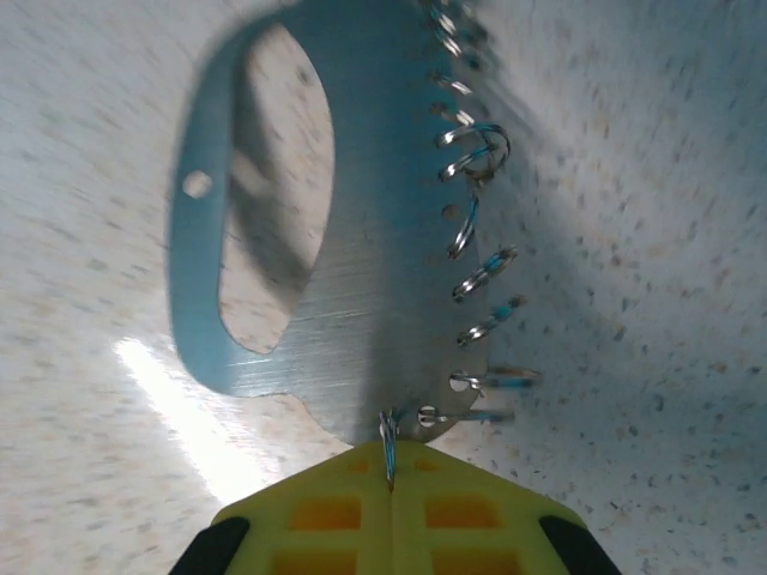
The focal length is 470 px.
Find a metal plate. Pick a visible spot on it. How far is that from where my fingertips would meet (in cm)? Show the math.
Where the fingertips would meet: at (392, 466), depth: about 9.3 cm
Metal plate: at (366, 346), depth: about 14.0 cm
Forward = object depth - fingertip depth = 14.0 - 9.3 = 4.7 cm
Right of the fingertips: about -0.7 cm
Down from the fingertips: about -1.8 cm
Distance = sqrt(forward^2 + right^2 + down^2) = sqrt(4.7^2 + (-0.7)^2 + (-1.8)^2) = 5.1 cm
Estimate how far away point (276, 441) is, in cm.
14.4
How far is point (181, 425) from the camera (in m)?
0.148
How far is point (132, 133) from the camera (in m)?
0.154
